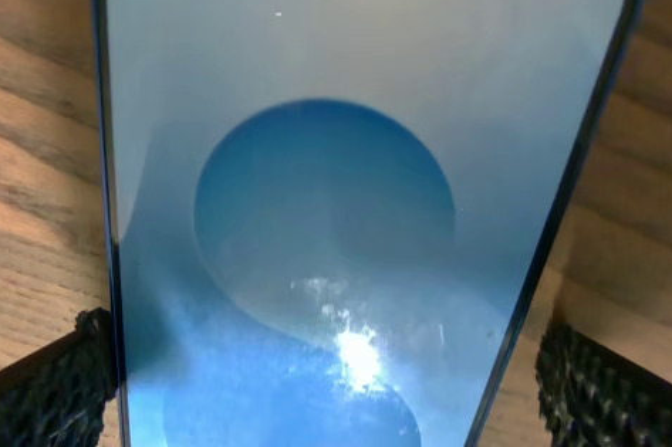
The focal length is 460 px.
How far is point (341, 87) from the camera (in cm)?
7.4
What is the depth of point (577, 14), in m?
0.07
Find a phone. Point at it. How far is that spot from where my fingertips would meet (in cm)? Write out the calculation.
Where the fingertips would meet: at (325, 355), depth ≈ 9.5 cm
Phone: at (357, 78), depth ≈ 7.4 cm
Ahead = object depth - fingertip depth = 7.4 - 9.5 = -2.1 cm
Right of the fingertips ≈ 0.5 cm
Down from the fingertips ≈ -5.2 cm
Straight-line distance = √(ahead² + right² + down²) = √((-2.1)² + 0.5² + (-5.2)²) = 5.6 cm
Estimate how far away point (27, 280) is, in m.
0.10
